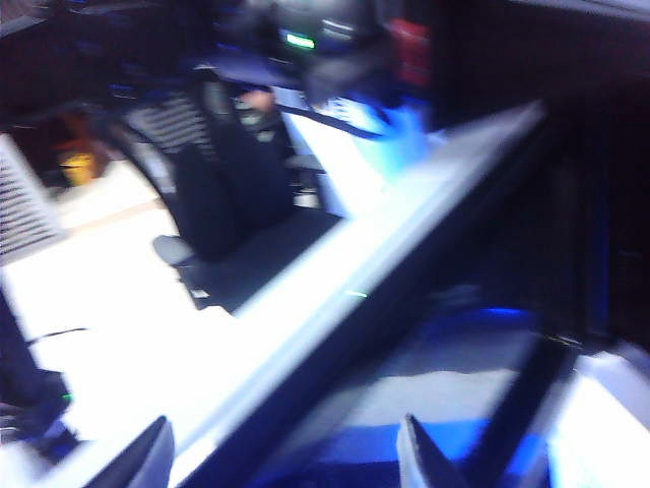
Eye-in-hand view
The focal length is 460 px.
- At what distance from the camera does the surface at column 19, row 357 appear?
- 43.1 cm, roughly.
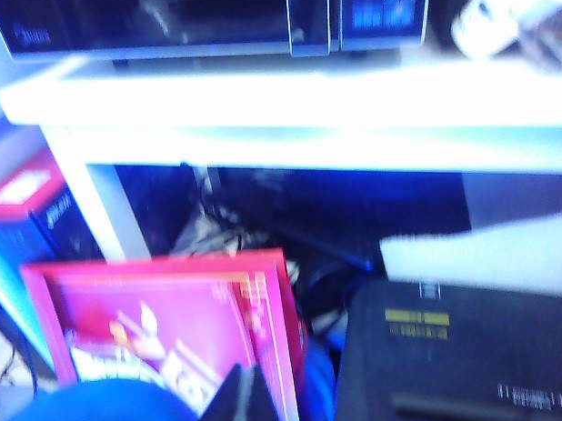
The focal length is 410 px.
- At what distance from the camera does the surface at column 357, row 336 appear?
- 44.0 cm, roughly.
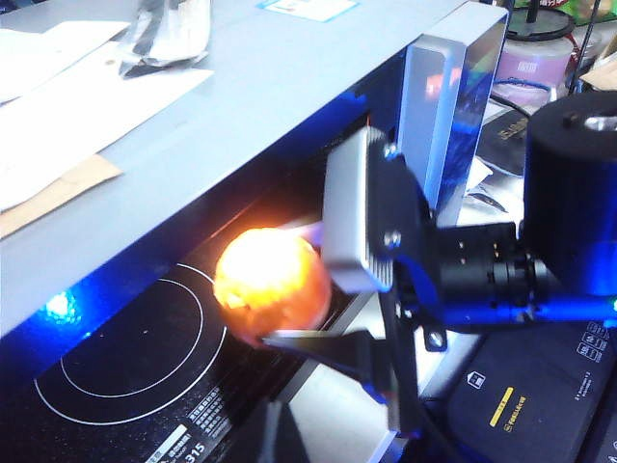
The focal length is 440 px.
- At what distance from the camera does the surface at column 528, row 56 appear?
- 69.6 cm, roughly.
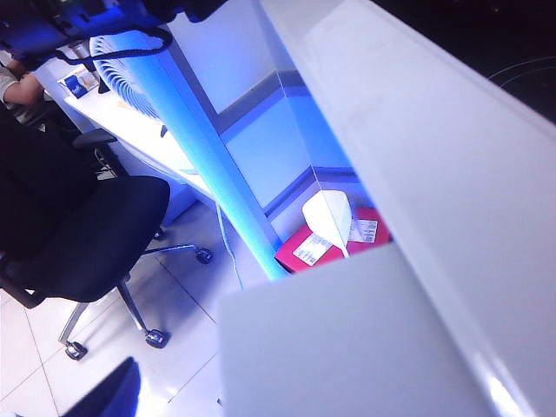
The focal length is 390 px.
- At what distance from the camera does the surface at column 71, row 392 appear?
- 125.3 cm, roughly.
